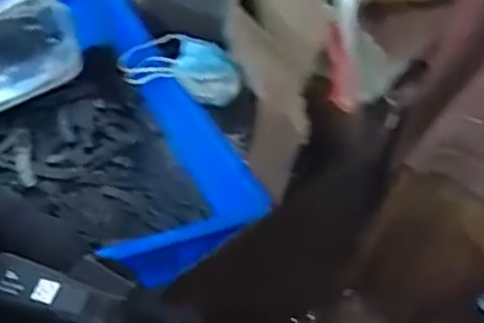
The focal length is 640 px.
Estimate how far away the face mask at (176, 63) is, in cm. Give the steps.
Edges: (121, 54), (241, 89)
Actual size ≈ 13.2 cm
Apparent size = √((241 − 121)² + (89 − 54)²) = 125 px
Depth = focal length × actual size / apparent size = 640 × 13.2 / 125 = 67.6 cm
